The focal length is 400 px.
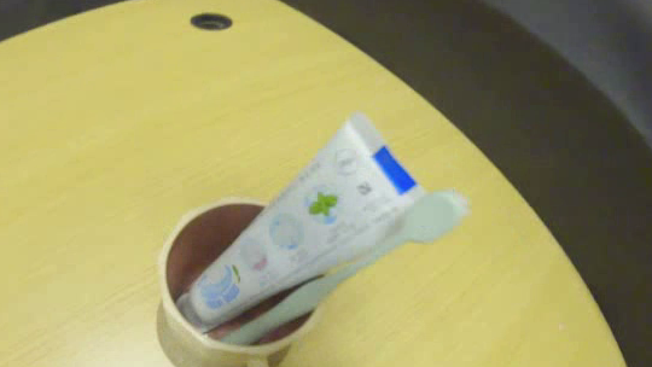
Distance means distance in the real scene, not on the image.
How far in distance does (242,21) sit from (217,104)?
0.204 meters

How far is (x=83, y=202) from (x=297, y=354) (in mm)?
203

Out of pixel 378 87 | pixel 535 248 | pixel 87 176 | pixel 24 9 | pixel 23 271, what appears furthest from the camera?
pixel 24 9

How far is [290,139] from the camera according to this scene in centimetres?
35.2

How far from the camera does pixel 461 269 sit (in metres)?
0.326

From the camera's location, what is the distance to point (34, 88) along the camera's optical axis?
307 millimetres

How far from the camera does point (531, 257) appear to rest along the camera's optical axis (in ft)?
1.219

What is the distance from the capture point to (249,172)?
1.031 feet

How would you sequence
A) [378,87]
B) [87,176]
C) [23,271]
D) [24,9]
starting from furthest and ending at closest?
[24,9] > [378,87] > [87,176] > [23,271]

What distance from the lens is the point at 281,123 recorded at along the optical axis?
14.26 inches

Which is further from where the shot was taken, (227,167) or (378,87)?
(378,87)

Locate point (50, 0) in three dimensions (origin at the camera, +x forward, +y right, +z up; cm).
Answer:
(52.1, -46.2, 43.9)

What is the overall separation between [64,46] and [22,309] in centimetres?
35.4

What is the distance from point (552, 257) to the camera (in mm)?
387

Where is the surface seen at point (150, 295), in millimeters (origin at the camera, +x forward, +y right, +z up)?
(225, -115, -82)

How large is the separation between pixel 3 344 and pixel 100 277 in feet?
0.299

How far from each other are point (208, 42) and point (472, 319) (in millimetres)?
426

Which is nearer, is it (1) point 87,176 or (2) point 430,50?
(1) point 87,176

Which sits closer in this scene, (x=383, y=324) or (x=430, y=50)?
(x=383, y=324)

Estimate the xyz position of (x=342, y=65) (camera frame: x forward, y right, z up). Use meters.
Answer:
(0.458, 0.027, 0.164)

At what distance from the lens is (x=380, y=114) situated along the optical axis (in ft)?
1.377

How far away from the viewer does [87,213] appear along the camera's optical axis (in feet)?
0.806

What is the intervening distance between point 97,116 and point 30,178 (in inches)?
3.58
